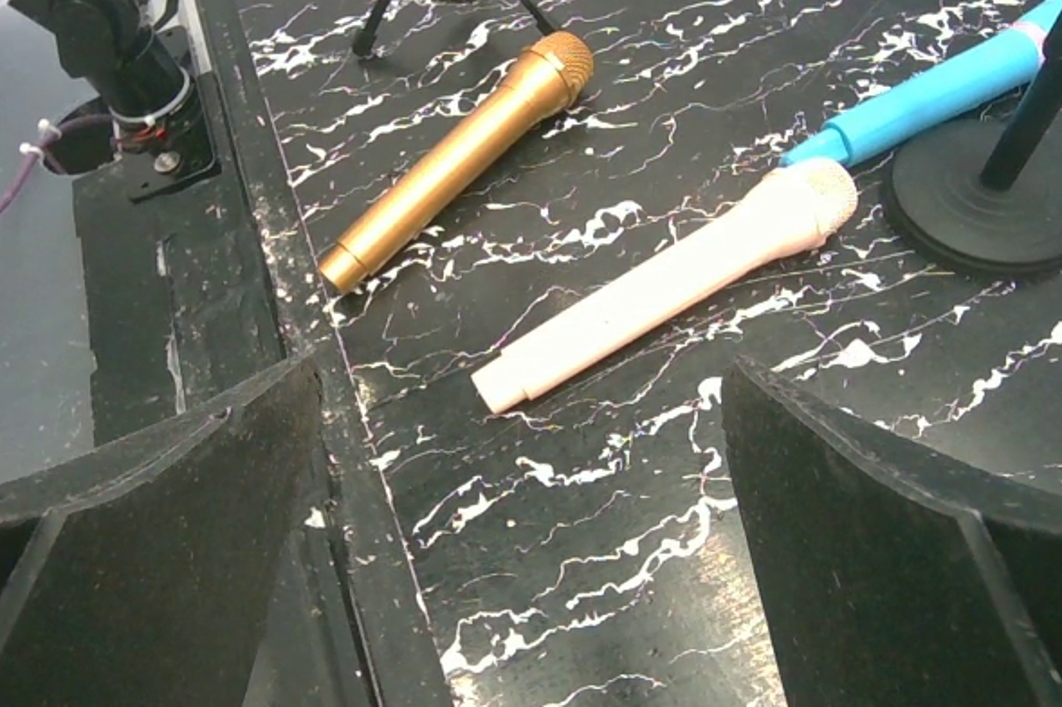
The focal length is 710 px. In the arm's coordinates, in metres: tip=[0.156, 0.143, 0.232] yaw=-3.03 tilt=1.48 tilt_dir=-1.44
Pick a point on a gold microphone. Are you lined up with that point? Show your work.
Gold microphone: pixel (549, 74)
Spot straight below the gripper: (593, 593)
Offset right in the picture ≈ -0.009 m
Offset up in the picture ≈ 0.311 m
Picture right, in the arm's axes = (cos(yaw), sin(yaw)) = (cos(-3.03), sin(-3.03)) = (-0.994, -0.111)
Picture up, in the arm's axes = (-sin(yaw), cos(yaw)) = (0.111, -0.994)
Move = offset right × picture right + offset up × picture up = -0.009 × (-0.994, -0.111) + 0.311 × (0.111, -0.994) = (0.043, -0.308) m
Target = tip + move = (0.156, 0.143) + (0.043, -0.308) = (0.199, -0.165) m
Distance to move = √(0.043² + (-0.308)²) = 0.311 m
Lined up (within 0.02 m)? 0.311 ≥ 0.02, so no
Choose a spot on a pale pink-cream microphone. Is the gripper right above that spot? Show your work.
Pale pink-cream microphone: pixel (805, 201)
Spot straight below the gripper: (593, 593)
Offset right in the picture ≈ 0.126 m
Offset up in the picture ≈ 0.182 m
Picture right, in the arm's axes = (cos(yaw), sin(yaw)) = (cos(-3.03), sin(-3.03)) = (-0.994, -0.111)
Picture up, in the arm's axes = (-sin(yaw), cos(yaw)) = (0.111, -0.994)
Move = offset right × picture right + offset up × picture up = 0.126 × (-0.994, -0.111) + 0.182 × (0.111, -0.994) = (-0.105, -0.195) m
Target = tip + move = (0.156, 0.143) + (-0.105, -0.195) = (0.051, -0.052) m
Distance to move = √((-0.105)² + (-0.195)²) = 0.221 m
Lined up (within 0.02 m)? 0.221 ≥ 0.02, so no
